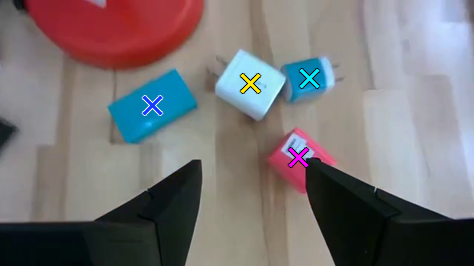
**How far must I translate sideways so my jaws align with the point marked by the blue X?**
Left: 7.9 centimetres.

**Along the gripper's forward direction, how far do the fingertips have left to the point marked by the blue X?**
9.9 centimetres.

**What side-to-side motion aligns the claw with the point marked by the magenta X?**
Right: 3.6 centimetres.

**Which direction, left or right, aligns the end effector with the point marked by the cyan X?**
Right.

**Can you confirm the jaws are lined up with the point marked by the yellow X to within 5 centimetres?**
Yes.

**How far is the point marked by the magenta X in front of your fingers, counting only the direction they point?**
7.0 centimetres.

